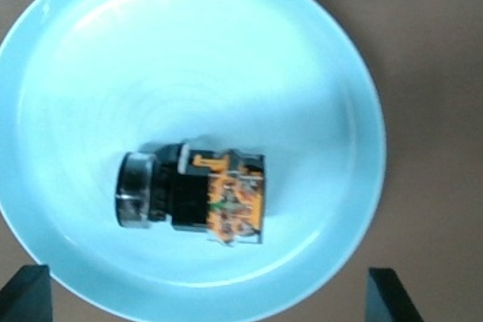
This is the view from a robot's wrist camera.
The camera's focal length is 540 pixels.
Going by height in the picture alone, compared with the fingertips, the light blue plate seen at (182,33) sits higher.
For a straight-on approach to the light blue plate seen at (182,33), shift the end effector 2 centimeters left and 8 centimeters up.
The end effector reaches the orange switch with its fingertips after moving 1 centimeter left, 1 centimeter up and 7 centimeters forward.
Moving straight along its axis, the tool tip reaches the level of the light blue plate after 9 centimeters.
